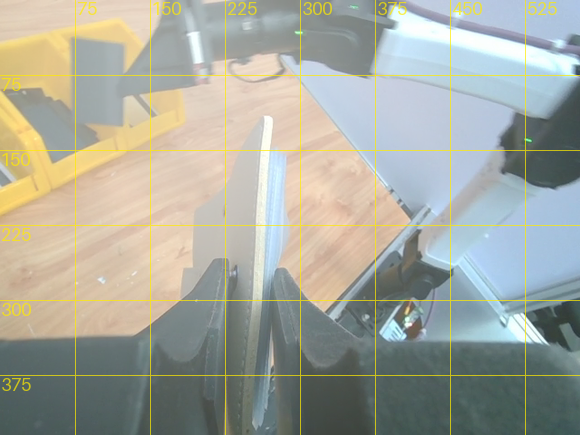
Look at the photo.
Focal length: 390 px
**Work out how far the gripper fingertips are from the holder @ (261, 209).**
1.3 inches

